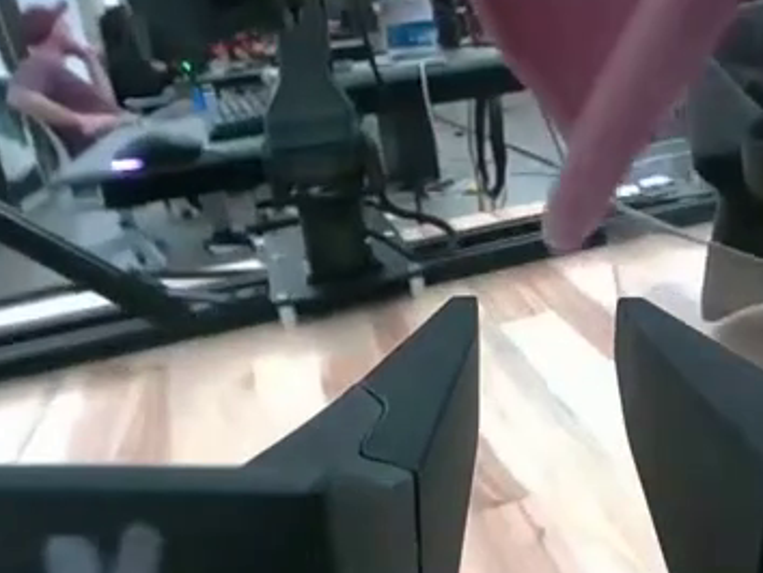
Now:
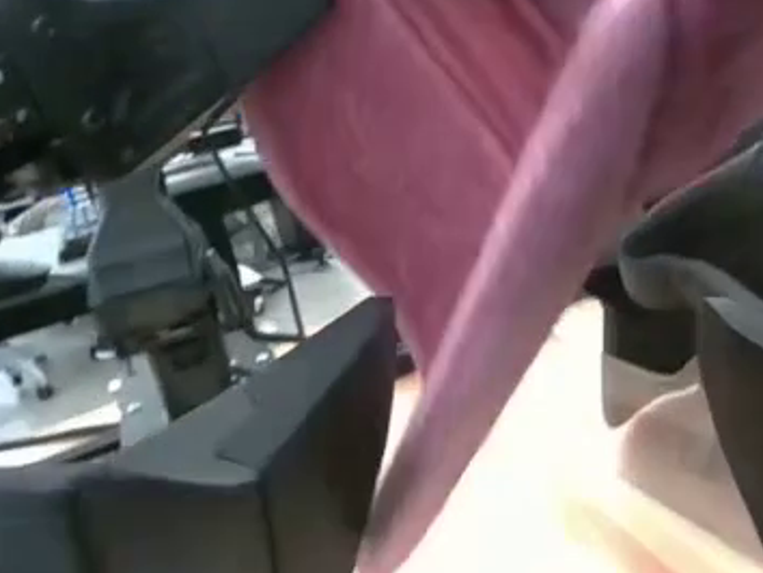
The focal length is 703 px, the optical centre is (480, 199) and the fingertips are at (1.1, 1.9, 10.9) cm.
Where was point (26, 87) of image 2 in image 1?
out of view
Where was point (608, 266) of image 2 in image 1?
[729, 151]
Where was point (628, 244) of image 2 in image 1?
[751, 128]
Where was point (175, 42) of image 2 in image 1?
out of view
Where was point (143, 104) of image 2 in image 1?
out of view
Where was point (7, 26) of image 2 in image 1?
out of view
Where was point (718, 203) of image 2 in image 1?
out of view
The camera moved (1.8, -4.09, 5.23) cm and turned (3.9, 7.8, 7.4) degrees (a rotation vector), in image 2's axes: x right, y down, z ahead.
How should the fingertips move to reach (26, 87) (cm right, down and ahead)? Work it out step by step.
Match in image 1: out of view, so can't triangulate
Depth ≈ 17.3 cm
Right of the camera = (x - centre x) * depth / focal length = (26 - 480) * 17.3 / 703 = -11.2 cm
Down from the camera = (y - centre y) * depth / focal length = (87 - 199) * 17.3 / 703 = -2.8 cm
Offset = (right, down, depth) - fingertips = (-11.2, -2.8, 17.3) - (1.1, 1.9, 10.9) = (-12.3, -4.7, 6.4) cm
Would closing now pinch that exact spot? no
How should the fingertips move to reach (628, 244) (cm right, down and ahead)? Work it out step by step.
Match in image 1: (751, 128)
Lens distortion: small
With the camera's turn undone = (751, 128) rotated by (-3.9, -7.8, -7.4) degrees = (637, 151)
Disparity in y = 151 - 244 = -93 px
Pixels from centre = 151 - 199 = -48 px
Depth = (focal length * move down - pixels from centre * move ahead) / disparity = (703 * (-4.09) - (-48) * 5.23) / (-93) = (-2875.27 - (-251.04)) / (-93) = -2624.23 / (-93) = 28.2 cm
Right of the camera = (x - centre x) * depth / focal length = (628 - 480) * 28.2 / 703 = 5.9 cm
Down from the camera = (y - centre y) * depth / focal length = (244 - 199) * 28.2 / 703 = 1.8 cm
Offset = (right, down, depth) - fingertips = (5.9, 1.8, 28.2) - (1.1, 1.9, 10.9) = (4.8, -0.1, 17.3) cm
Would closing now pinch that exact spot? no
